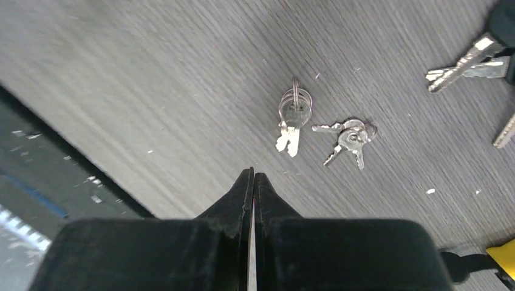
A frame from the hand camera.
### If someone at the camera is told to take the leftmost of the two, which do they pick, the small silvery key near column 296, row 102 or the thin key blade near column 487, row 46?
the small silvery key

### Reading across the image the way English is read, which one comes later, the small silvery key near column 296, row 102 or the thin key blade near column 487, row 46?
the thin key blade

